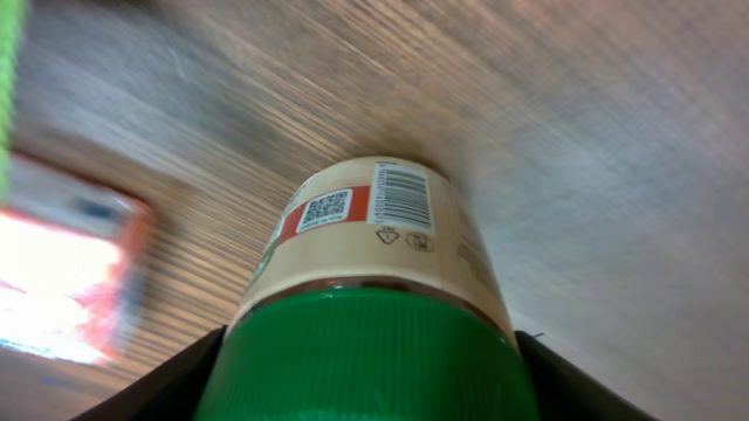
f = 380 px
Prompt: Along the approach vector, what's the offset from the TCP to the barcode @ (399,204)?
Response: 15 millimeters.

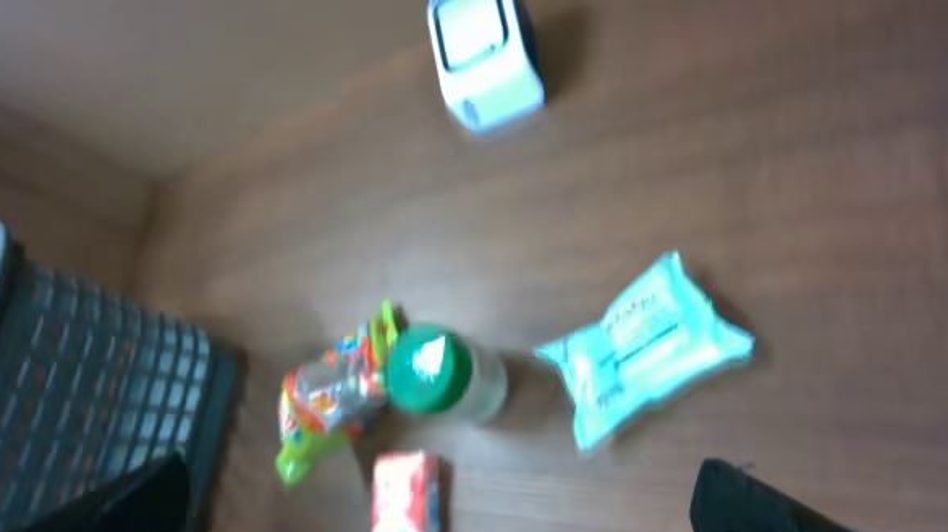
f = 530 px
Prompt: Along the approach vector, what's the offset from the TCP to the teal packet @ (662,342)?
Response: 230 millimeters.

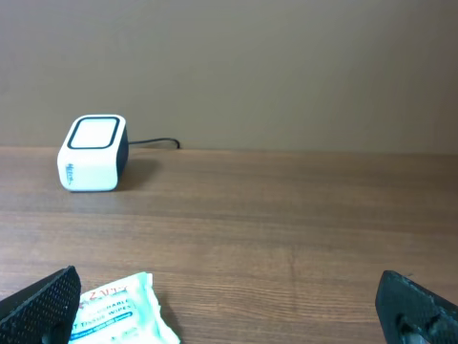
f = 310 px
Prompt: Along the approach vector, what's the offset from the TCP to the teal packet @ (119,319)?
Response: 103 millimeters.

